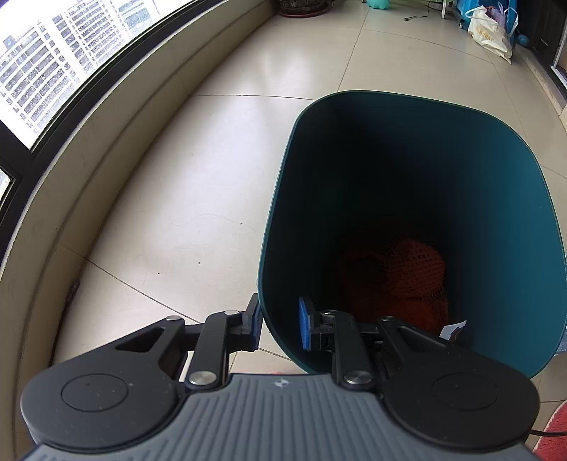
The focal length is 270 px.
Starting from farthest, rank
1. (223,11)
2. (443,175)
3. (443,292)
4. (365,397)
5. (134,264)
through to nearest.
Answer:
(223,11)
(134,264)
(443,292)
(443,175)
(365,397)

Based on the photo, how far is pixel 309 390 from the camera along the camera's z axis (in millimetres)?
58

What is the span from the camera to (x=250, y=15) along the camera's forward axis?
2.826 feet

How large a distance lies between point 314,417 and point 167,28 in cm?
97.2

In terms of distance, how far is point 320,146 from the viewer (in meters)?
0.227

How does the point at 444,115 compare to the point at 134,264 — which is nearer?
the point at 444,115

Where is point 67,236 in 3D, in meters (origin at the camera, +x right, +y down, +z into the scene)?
(-0.526, -0.002, 0.494)

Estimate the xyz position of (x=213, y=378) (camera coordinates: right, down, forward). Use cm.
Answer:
(-1.8, 3.6, 6.0)

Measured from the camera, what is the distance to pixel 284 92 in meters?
0.663

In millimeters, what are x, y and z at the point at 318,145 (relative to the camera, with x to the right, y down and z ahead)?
(31, -80, 221)

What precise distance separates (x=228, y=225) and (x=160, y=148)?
1.157 ft

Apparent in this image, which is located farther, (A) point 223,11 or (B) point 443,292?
(A) point 223,11

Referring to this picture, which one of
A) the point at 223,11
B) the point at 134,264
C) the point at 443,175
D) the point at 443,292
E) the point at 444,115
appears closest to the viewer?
the point at 444,115

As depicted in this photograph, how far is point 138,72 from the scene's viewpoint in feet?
1.808

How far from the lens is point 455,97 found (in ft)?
1.889

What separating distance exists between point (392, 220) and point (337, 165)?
5.85 inches

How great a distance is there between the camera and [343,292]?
395 millimetres

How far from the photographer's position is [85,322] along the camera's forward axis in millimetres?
469

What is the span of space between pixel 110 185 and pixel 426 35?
4.306 feet

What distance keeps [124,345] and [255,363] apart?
0.360 meters

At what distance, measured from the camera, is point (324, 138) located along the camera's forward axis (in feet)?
0.737

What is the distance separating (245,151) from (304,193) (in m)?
0.415

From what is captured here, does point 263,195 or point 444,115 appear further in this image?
point 263,195
